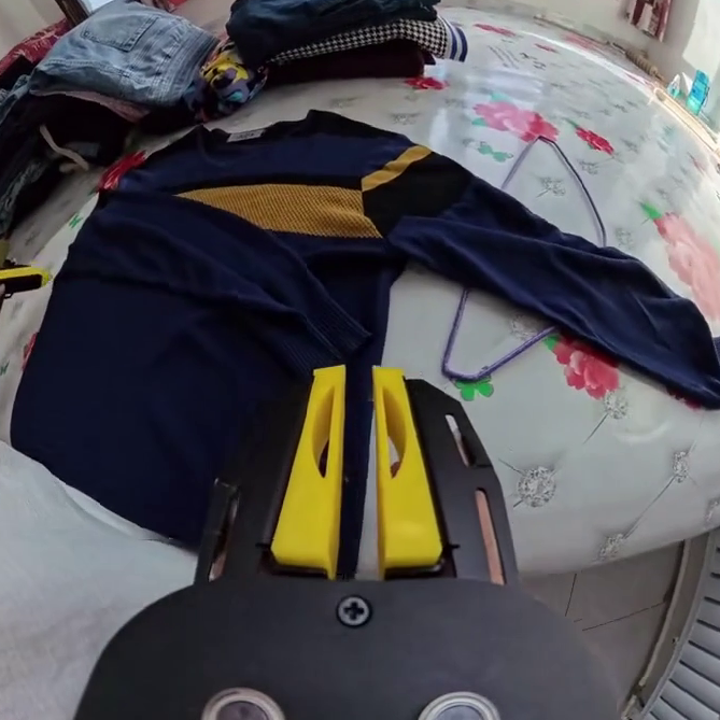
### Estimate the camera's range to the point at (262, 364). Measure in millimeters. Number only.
279

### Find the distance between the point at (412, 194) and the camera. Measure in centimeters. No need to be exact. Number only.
34

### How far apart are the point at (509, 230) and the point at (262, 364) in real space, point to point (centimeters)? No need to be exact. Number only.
31

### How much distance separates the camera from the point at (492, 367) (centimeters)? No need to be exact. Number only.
27

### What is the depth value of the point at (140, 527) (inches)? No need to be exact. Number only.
10

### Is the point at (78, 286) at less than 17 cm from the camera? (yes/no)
no

